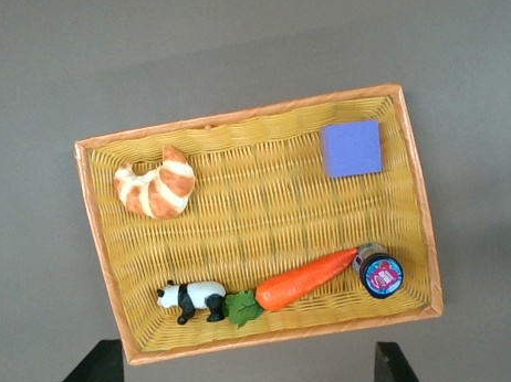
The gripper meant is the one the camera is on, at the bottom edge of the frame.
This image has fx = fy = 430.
| forward distance from the jaw tips along the gripper's pointing direction to the basket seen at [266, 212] | 40.4 centimetres |
| hand-cam up/down offset from the gripper's centerline to the basket | up: 1.8 centimetres |
